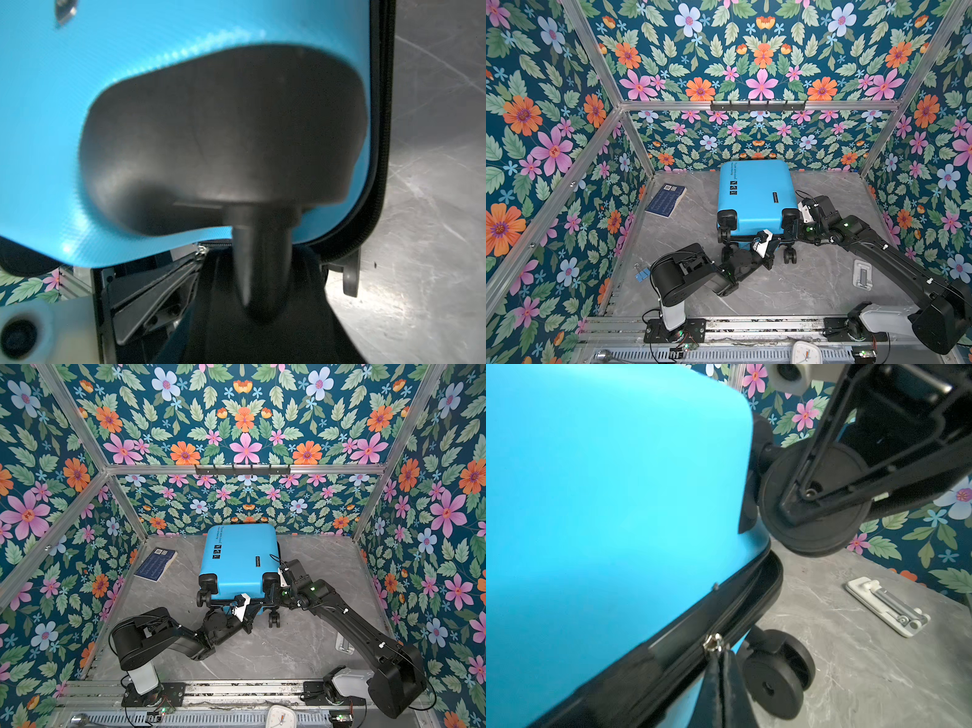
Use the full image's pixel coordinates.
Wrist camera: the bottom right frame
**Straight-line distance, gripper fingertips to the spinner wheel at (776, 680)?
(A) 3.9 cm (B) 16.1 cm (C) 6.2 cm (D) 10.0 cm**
D

